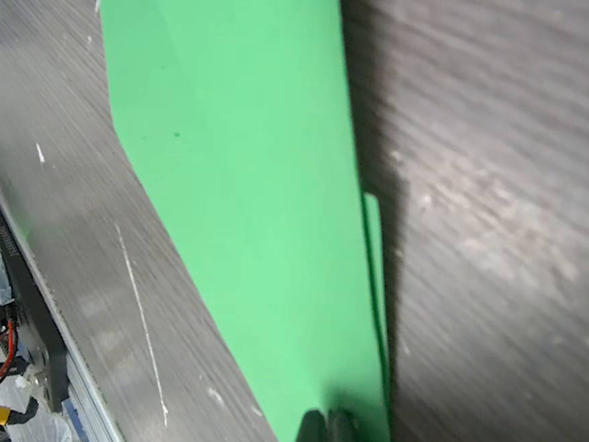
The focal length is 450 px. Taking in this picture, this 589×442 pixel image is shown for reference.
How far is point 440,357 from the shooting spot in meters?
0.074

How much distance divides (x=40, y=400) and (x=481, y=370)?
0.343 meters

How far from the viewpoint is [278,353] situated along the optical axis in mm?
109

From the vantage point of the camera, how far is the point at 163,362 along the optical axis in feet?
0.580

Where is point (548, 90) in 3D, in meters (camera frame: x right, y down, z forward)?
(0.030, -0.014, 0.049)

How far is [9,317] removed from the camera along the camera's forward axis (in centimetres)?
34.6

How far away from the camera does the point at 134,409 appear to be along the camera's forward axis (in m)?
0.223

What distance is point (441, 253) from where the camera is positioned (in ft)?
0.223

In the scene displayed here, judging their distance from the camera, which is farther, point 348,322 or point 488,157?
point 348,322

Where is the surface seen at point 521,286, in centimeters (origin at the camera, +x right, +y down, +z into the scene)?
(3.1, 0.8, 5.9)

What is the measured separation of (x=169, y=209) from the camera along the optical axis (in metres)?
0.134

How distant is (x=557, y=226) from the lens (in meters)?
0.053

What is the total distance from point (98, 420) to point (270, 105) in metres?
0.255

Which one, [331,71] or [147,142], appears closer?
[331,71]

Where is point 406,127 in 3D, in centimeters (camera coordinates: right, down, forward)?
(1.7, -1.3, 6.6)

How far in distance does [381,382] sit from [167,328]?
101 millimetres

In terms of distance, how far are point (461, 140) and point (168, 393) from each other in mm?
155

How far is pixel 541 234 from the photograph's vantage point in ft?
0.181

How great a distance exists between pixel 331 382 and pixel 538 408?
4.3 centimetres

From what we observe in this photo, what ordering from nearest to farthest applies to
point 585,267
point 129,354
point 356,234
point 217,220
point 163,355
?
point 585,267, point 356,234, point 217,220, point 163,355, point 129,354

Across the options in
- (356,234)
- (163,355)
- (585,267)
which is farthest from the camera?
(163,355)

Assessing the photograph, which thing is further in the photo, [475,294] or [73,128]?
[73,128]
